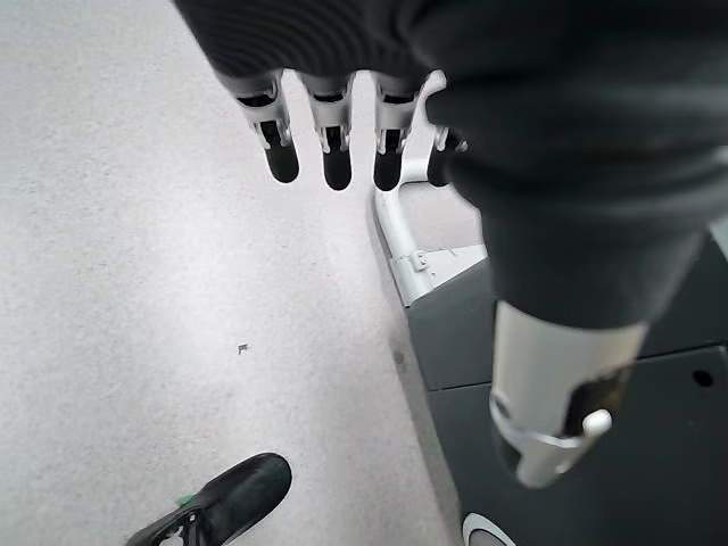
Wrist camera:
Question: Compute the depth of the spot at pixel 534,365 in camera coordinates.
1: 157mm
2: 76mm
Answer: 2

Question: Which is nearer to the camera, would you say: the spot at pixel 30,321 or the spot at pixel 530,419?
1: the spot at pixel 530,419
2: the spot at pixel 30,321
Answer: 1

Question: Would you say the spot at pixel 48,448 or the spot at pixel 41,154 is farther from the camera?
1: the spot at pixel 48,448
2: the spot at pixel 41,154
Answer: 2

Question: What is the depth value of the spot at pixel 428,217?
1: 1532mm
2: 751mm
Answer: 2

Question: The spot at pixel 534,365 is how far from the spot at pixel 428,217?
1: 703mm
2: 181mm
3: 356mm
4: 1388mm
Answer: 1

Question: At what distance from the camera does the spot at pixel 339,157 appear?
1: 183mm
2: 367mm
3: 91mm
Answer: 1

